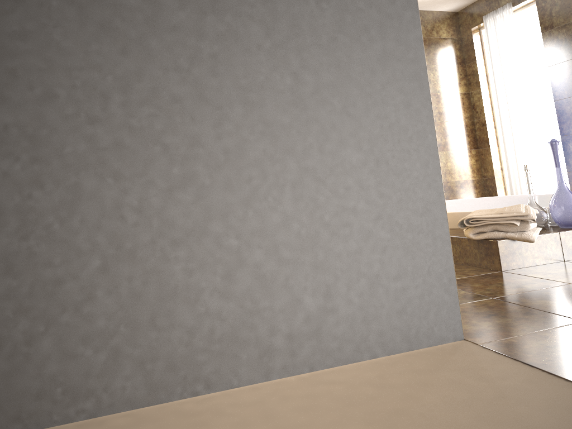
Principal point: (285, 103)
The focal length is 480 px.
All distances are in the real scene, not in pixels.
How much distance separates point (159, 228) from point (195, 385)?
0.32 meters

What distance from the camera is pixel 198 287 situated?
40.2 inches

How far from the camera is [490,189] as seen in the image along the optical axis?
5753mm

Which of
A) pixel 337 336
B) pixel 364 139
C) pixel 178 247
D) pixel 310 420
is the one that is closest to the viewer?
pixel 310 420

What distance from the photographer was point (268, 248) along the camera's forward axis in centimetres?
108

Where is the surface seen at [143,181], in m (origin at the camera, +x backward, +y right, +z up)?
(-1.03, -0.30, -0.17)

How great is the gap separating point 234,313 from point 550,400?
23.8 inches

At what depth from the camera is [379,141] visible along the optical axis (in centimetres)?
122

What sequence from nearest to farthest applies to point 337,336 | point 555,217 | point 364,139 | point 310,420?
point 310,420, point 337,336, point 364,139, point 555,217

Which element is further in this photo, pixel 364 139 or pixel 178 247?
pixel 364 139

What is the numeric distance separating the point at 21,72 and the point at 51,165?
20 centimetres

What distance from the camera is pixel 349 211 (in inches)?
45.7

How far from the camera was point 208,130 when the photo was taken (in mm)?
1093

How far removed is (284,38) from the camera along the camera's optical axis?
120 cm

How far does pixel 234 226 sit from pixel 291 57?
0.42 m

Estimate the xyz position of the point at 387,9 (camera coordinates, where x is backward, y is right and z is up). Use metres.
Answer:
(-1.31, 0.28, 0.26)

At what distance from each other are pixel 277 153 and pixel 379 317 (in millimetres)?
453

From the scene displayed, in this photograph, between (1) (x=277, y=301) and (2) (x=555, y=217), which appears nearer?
(1) (x=277, y=301)

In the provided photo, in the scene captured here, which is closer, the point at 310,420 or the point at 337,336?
the point at 310,420

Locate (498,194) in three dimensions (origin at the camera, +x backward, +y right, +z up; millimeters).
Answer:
(-5655, 2490, -1068)

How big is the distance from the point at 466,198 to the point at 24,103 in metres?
5.57

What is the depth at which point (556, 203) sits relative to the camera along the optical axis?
222 centimetres

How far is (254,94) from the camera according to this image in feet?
3.75
